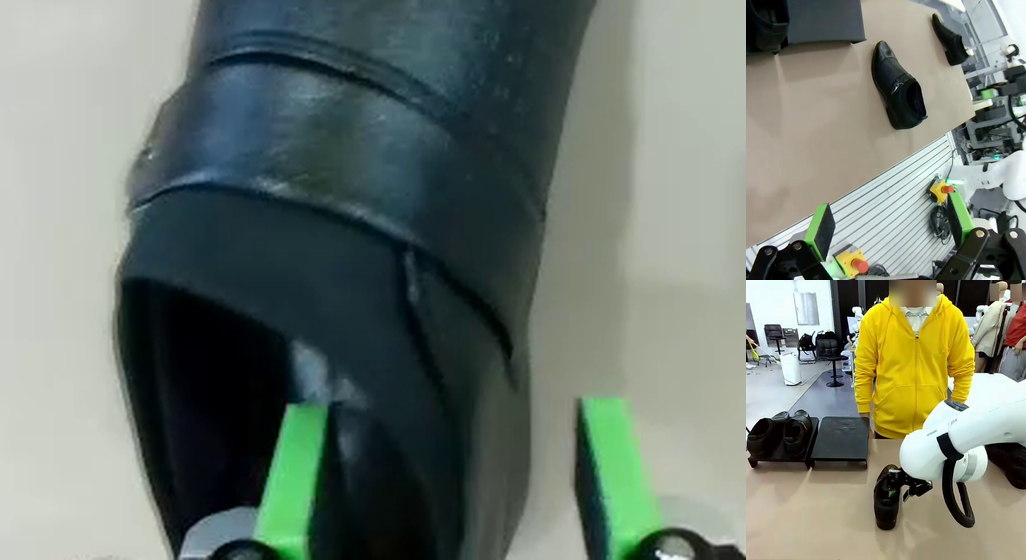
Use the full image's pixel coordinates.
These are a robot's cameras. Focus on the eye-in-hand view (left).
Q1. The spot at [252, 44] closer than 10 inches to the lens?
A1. Yes

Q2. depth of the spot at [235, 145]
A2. Around 5.3 inches

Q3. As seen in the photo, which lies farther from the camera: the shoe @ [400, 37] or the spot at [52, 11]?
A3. The spot at [52, 11]

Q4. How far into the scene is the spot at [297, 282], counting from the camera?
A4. Around 5.0 inches

